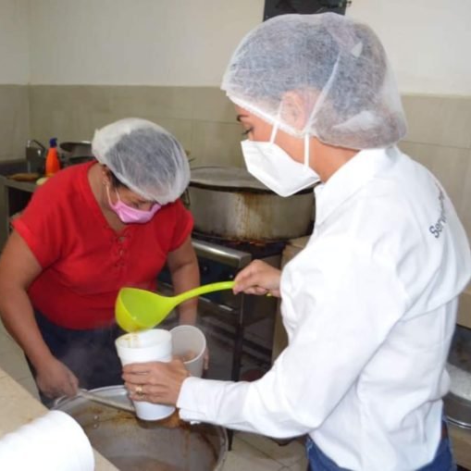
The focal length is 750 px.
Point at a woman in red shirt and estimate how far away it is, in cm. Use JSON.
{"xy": [95, 254], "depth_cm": 174.8}
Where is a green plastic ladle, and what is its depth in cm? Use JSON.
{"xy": [154, 305], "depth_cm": 159.4}
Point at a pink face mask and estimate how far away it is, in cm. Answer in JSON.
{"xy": [131, 211], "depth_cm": 169.1}
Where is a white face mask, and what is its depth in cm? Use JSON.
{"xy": [278, 166], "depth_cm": 131.7}
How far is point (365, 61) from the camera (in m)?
1.217
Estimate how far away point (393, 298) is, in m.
1.142
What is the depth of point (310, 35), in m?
1.233
